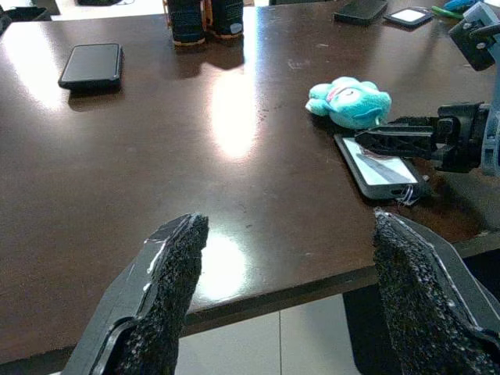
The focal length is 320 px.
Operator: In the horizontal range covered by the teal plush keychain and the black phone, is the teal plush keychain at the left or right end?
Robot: right
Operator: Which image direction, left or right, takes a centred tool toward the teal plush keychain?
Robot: right
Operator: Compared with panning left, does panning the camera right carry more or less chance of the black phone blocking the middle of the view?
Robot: less
